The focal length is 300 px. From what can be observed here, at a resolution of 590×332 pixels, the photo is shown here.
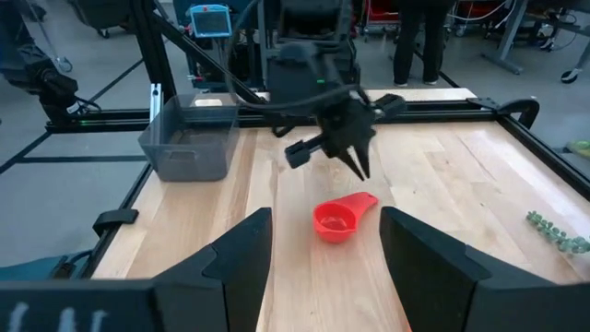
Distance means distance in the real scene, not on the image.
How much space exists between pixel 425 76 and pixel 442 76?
231mm

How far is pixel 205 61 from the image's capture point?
1.861ft

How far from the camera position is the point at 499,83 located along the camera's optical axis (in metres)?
2.724

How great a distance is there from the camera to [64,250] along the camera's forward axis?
4.766 feet

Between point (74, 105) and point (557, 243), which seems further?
point (74, 105)

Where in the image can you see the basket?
[189, 138]

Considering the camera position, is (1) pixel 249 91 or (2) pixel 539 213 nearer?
(2) pixel 539 213

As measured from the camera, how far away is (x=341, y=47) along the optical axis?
337 mm

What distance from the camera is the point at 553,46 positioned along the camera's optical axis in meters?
3.404

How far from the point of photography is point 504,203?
0.449 meters

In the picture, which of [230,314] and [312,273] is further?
[312,273]

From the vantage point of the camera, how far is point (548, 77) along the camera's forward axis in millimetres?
2792

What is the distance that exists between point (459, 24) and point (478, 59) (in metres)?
0.776

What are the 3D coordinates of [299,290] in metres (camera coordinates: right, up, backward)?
(0.003, -0.145, -0.348)

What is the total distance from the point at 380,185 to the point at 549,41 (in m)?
4.286

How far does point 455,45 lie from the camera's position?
140.64 inches

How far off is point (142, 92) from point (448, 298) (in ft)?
10.698

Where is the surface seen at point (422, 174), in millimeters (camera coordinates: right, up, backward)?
(217, -13, -510)
